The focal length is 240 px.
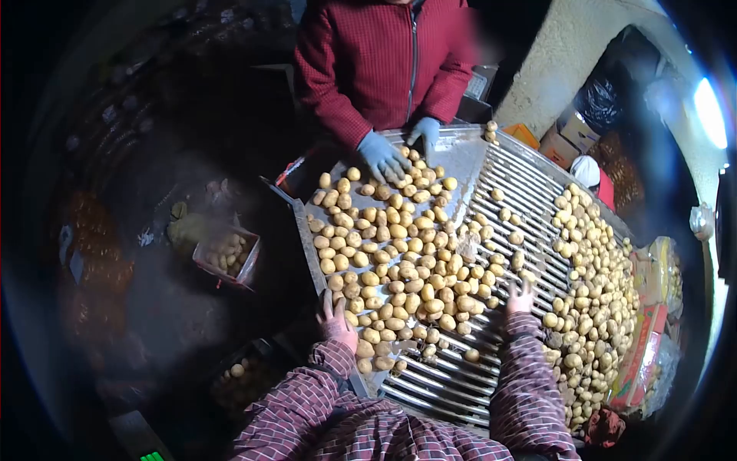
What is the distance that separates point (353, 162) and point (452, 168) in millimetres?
338

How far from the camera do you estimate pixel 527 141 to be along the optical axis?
44.06 inches

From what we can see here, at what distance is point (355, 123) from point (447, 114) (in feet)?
0.933

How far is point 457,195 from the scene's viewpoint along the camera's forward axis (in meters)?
0.708

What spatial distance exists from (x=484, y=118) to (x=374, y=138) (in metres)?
0.846

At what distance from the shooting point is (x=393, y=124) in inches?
28.23

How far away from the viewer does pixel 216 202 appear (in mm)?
1311

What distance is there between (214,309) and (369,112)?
1.432 meters

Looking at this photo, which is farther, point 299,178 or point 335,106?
point 299,178

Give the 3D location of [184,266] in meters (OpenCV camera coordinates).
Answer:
(-1.298, 0.273, 1.191)

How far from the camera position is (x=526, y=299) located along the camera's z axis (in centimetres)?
51.7

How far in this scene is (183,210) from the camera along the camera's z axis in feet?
3.993

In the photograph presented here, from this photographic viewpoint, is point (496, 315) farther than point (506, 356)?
Yes

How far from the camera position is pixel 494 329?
0.569 m

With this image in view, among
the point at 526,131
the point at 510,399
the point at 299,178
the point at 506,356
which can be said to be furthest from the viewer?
the point at 526,131

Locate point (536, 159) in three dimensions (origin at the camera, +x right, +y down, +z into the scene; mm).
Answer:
(638, -264, 756)

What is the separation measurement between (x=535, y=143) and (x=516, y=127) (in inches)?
6.12

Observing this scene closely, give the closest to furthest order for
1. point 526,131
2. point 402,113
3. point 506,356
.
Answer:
point 506,356
point 402,113
point 526,131

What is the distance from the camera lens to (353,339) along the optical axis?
0.474 m

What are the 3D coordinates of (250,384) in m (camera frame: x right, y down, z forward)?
(-0.425, 0.534, 0.576)

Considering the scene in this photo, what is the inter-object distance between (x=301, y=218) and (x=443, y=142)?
552 millimetres

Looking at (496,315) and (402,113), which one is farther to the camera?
(402,113)

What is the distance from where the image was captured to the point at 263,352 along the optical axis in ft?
1.931
